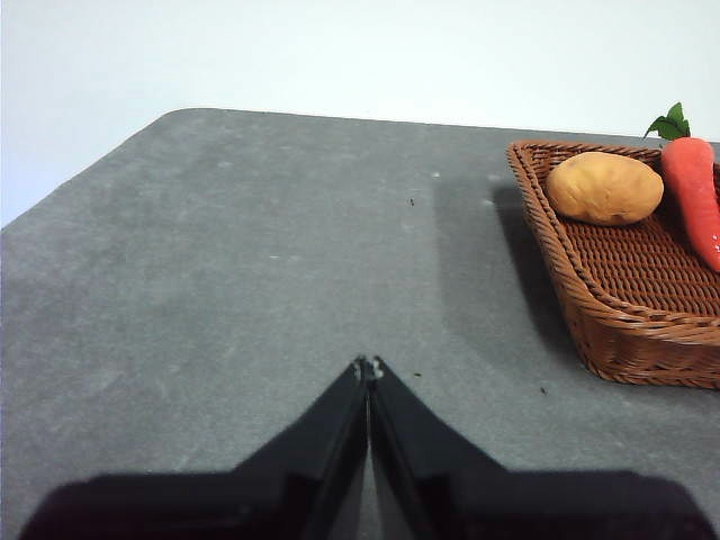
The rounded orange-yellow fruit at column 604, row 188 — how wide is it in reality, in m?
~0.060 metres.
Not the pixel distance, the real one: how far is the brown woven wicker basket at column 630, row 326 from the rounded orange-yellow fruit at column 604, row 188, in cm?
~20.8 centimetres.
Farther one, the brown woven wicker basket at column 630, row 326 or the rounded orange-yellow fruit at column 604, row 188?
The rounded orange-yellow fruit.
